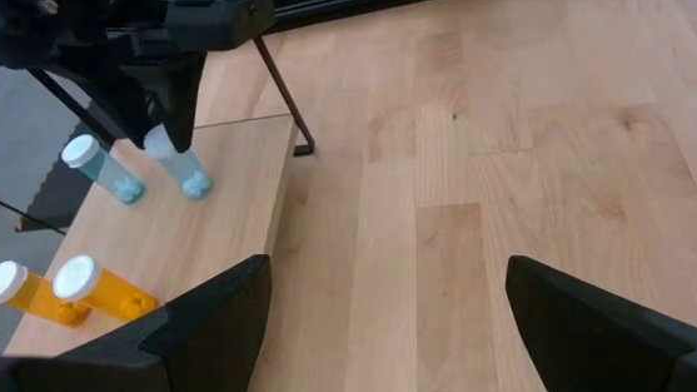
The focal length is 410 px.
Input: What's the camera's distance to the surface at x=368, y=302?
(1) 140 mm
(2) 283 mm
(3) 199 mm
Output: 2
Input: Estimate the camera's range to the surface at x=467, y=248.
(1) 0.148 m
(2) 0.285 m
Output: 2
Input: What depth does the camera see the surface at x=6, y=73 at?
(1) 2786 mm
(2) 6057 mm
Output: 1
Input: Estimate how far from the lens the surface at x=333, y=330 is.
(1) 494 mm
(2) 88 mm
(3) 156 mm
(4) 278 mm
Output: 4
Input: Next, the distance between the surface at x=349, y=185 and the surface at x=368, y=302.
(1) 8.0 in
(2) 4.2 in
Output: 2
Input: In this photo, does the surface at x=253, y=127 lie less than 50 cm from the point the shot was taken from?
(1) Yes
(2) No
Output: 1
